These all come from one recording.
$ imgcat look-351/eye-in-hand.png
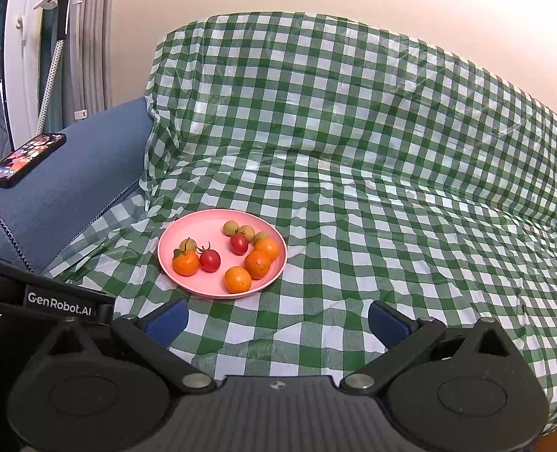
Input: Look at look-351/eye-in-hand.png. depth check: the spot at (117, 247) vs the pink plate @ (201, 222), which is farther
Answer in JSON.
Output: {"answer": "pink plate @ (201, 222)"}
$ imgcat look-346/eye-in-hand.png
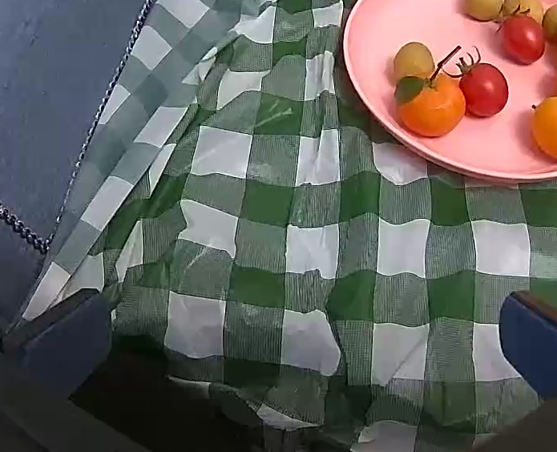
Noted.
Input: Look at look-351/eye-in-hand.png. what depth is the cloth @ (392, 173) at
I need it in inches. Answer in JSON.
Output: {"answer_in": 29.3}
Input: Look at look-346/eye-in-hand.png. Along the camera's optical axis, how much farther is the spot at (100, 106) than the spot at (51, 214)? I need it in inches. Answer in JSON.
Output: {"answer_in": 1.9}
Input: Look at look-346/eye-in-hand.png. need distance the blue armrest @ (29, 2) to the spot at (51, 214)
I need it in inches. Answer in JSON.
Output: {"answer_in": 4.3}
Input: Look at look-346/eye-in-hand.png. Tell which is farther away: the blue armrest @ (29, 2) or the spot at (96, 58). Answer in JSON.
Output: {"answer": "spot at (96, 58)"}
